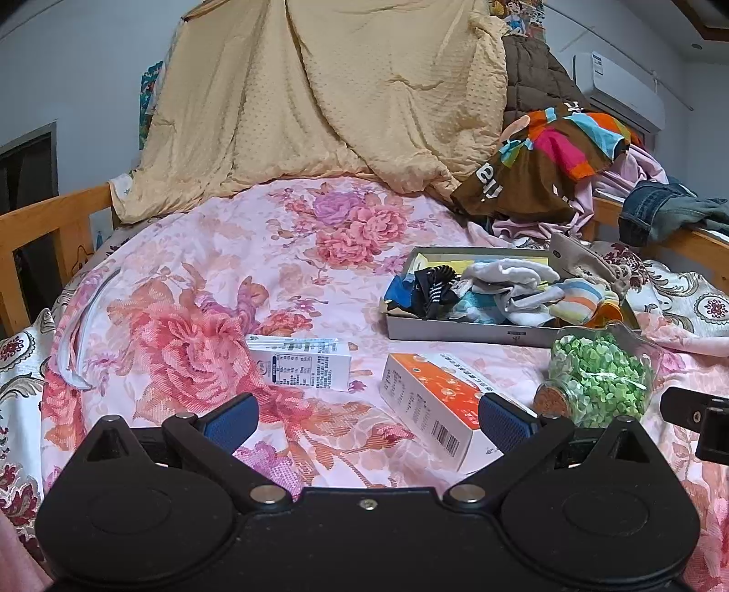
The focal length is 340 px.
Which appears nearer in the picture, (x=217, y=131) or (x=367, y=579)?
(x=367, y=579)

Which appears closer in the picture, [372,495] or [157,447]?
[372,495]

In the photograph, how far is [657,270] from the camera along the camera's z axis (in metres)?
0.425

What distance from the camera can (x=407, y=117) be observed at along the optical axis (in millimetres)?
1013

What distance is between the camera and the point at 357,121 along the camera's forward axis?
947 millimetres

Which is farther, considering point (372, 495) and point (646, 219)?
point (646, 219)

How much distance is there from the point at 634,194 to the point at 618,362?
445 millimetres

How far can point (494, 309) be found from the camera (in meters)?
0.432

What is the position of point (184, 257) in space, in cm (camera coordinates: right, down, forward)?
(-25.5, -7.8, 41.9)

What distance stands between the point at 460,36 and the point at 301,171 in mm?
804

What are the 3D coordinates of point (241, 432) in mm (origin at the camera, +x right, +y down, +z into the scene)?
(-50, 46, 121)

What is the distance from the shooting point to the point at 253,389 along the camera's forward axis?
0.244 metres

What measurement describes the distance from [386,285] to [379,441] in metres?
0.372

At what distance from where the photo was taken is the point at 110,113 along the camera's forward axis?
0.927 metres

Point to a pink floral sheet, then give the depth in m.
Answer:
[227,273], 0.490 m

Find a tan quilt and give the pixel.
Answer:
[318,114]

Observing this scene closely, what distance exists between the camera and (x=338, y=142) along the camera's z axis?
93.0cm

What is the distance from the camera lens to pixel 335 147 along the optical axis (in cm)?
90.8

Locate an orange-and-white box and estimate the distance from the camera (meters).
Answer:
(433, 401), 0.254 meters

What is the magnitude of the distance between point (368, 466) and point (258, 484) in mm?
180

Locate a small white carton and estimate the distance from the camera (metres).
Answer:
[300,364], 0.317 metres
